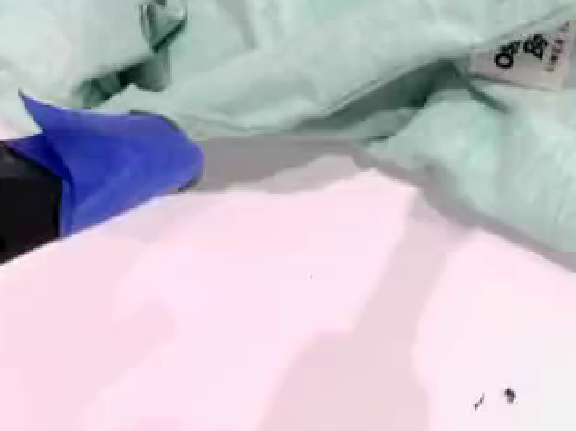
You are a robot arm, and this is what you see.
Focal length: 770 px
Are the camera and point column 15, row 428 separated by more than 87mm? Answer yes or no. Answer: Yes.
Give me the direct distance from point column 15, row 428 to the white label at column 524, row 55. Use millimeters. Roughly is fine. Answer: 169
Give me the range from the camera to the white label at column 524, row 55. Use millimeters. Roughly is fine. Answer: 130
